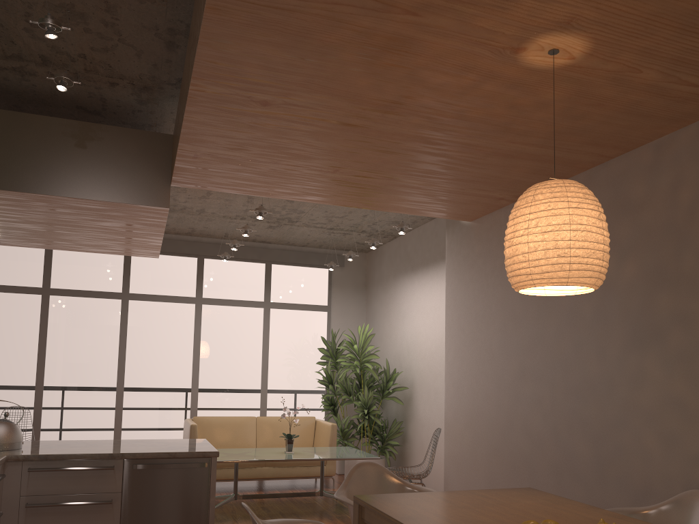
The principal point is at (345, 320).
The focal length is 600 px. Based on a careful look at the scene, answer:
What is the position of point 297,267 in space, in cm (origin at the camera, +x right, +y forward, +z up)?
(-74, 943, 84)

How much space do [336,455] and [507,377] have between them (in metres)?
2.29

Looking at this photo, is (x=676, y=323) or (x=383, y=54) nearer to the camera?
(x=383, y=54)

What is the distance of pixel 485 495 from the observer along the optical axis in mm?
3026

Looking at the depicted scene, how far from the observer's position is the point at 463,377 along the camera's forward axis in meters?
5.37

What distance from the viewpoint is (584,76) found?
2768 mm

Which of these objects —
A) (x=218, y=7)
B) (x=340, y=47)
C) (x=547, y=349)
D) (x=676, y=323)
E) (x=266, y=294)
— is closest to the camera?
(x=218, y=7)

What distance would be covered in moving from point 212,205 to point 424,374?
336 cm

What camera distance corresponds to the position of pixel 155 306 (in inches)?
342

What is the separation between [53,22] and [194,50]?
0.68 metres

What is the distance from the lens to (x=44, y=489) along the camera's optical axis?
3482mm

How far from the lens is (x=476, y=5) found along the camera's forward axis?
2266 millimetres

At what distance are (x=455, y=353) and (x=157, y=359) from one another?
4838mm

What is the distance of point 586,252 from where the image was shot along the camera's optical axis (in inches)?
90.1

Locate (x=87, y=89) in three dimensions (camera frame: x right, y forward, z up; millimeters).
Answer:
(-1844, 4318, 1660)

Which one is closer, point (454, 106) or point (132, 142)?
point (454, 106)

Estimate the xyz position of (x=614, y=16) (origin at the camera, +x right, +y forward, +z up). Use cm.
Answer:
(104, 231, 117)

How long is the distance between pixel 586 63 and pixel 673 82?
49 cm

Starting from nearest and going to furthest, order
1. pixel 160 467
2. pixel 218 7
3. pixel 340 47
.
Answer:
pixel 218 7, pixel 340 47, pixel 160 467

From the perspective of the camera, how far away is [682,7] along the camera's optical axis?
2.25 m

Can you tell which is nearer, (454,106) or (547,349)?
(454,106)

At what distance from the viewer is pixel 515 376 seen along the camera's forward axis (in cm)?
464

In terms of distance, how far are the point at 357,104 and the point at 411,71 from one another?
0.43 meters
